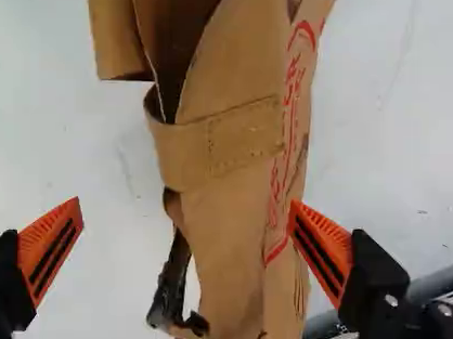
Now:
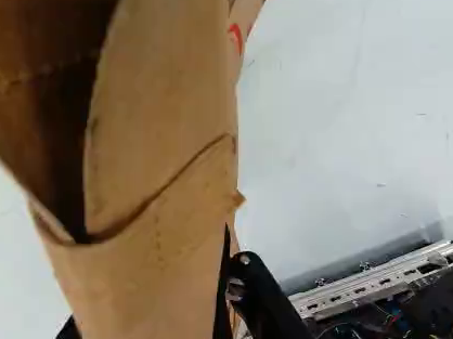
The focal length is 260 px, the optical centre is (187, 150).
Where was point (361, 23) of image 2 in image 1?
[413, 2]
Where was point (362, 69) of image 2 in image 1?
[411, 65]
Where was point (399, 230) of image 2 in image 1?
[439, 263]
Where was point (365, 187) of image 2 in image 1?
[404, 215]
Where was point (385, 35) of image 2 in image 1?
[443, 19]
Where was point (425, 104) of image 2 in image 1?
out of view
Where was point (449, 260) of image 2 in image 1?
out of view
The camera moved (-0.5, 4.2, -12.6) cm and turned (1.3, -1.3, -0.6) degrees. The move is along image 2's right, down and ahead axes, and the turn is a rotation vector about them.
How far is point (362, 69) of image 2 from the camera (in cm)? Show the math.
Same point in image 1: (411, 65)
Lens distortion: small
Without the rotation = (411, 65) rotated by (-1.3, 1.3, 0.6) degrees = (421, 72)
Disparity in x = 421 − 362 = 59 px
Pixels from centre = 421 − 187 = 234 px
Depth = (focal length × move right − pixels from centre × move ahead) / disparity = (260 × (-0.5) − 234 × (-12.6)) / 59 = (-130 − (-2948.4)) / 59 = 2818.4 / 59 = 47.8 cm
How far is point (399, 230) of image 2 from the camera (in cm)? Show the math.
Same point in image 1: (439, 263)
Lens distortion: too large to triangulate
Depth ≈ 56.7 cm
